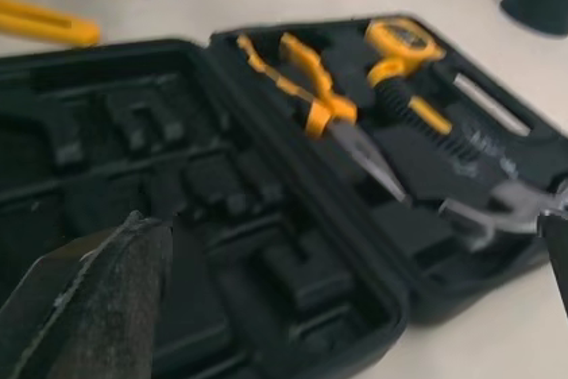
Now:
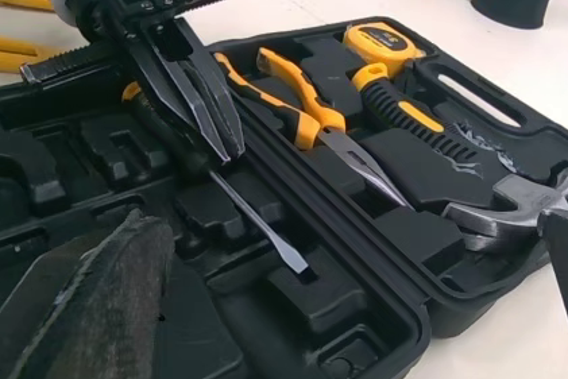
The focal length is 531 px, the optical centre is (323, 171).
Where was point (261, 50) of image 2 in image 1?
[283, 37]
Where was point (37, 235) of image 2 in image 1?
[54, 194]
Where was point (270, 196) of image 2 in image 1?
[273, 177]
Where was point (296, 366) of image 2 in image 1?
[278, 336]
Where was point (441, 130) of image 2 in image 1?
[448, 131]
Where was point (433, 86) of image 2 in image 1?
[447, 88]
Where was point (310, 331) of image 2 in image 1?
[295, 306]
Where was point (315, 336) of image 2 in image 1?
[298, 312]
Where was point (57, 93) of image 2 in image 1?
[86, 63]
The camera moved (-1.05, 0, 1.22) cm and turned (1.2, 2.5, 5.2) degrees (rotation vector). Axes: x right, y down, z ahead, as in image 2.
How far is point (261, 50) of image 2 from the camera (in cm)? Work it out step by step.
Same point in image 1: (283, 37)
Lens distortion: small
With the camera's turn undone = (283, 37) rotated by (-1.2, -2.5, -5.2) degrees = (248, 53)
Shift in x = 248 - 261 = -13 px
Pixels from centre = 248 - 323 = -75 px
Depth = (focal length * move right - pixels from centre * move ahead) / shift = (531 * (-1.05) - (-75) * 1.22) / (-13) = (-557.55 - (-91.5)) / (-13) = -466.05 / (-13) = 35.9 cm
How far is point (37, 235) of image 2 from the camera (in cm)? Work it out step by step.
Same point in image 1: (54, 194)
Lens distortion: small
With the camera's turn undone = (54, 194) rotated by (-1.2, -2.5, -5.2) degrees = (28, 232)
Shift in x = 28 - 37 = -9 px, too small to triangulate
Depth ~ 22.5 cm
